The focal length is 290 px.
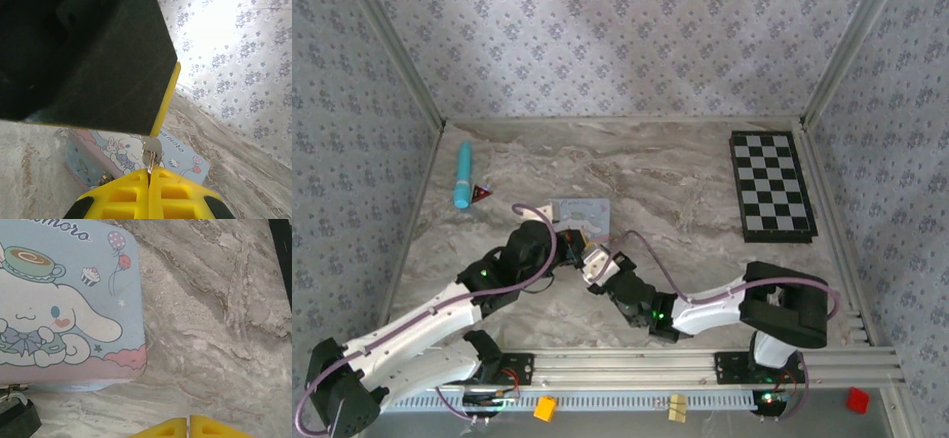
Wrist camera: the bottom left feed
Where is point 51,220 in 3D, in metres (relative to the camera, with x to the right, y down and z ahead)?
(-0.068, -0.078, 0.217)

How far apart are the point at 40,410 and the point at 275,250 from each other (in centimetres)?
49.5

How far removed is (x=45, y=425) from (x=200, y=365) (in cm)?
18.3

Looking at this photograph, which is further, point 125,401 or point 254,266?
point 254,266

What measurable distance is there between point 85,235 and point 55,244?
26 mm

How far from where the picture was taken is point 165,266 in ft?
1.206

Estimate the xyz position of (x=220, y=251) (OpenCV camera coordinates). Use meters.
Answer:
(0.116, -0.120, 0.439)

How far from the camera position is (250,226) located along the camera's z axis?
0.514 m

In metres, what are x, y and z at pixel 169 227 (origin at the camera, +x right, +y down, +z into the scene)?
(0.033, -0.140, 0.395)

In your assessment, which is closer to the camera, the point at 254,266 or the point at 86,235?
the point at 86,235

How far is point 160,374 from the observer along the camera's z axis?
313mm

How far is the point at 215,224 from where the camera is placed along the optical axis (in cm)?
45.7

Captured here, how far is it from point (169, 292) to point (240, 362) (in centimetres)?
13.7

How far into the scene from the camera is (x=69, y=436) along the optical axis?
25.0cm

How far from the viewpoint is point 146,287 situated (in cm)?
34.1

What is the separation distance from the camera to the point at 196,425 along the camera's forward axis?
0.083 meters

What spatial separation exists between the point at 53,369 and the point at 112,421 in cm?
10.8

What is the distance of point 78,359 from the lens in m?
0.197

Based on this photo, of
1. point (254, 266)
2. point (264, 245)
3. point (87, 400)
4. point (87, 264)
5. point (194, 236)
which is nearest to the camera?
point (87, 264)

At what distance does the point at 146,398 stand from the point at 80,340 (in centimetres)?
12.2

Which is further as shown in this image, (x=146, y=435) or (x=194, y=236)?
(x=194, y=236)

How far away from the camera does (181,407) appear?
314 mm

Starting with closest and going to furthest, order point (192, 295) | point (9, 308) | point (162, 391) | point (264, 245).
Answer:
1. point (9, 308)
2. point (162, 391)
3. point (192, 295)
4. point (264, 245)
